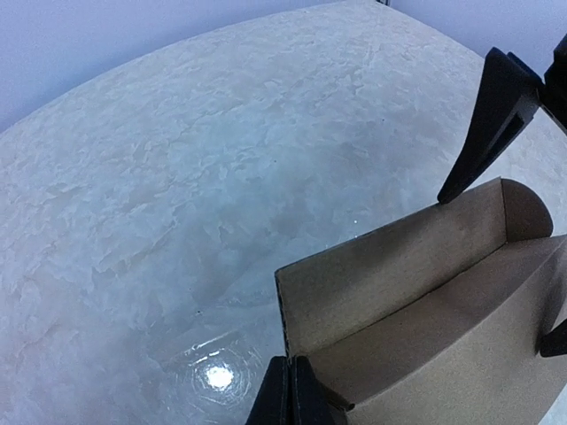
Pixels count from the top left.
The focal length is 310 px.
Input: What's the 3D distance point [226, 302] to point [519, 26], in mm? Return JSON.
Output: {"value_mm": 643}
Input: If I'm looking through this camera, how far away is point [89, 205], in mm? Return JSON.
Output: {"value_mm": 248}
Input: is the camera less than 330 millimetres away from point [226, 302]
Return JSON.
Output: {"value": true}
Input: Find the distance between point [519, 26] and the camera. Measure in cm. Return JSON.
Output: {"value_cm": 38.4}
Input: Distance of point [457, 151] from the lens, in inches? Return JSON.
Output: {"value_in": 11.5}
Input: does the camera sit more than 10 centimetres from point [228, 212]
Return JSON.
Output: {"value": true}
